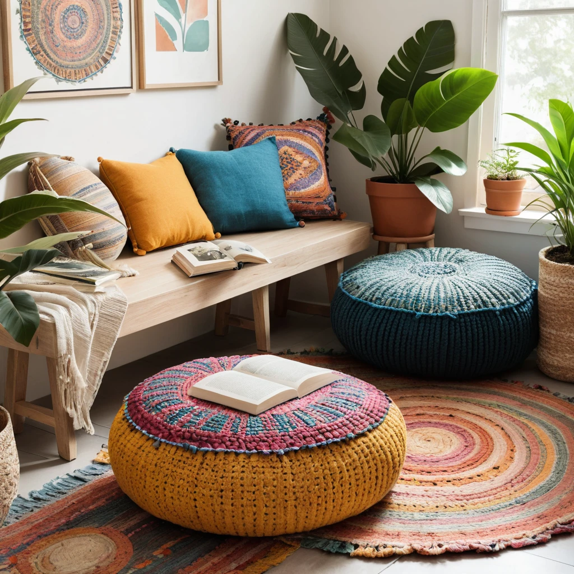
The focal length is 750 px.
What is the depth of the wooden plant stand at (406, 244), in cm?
363.1
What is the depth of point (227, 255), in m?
2.84
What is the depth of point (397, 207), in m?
3.57
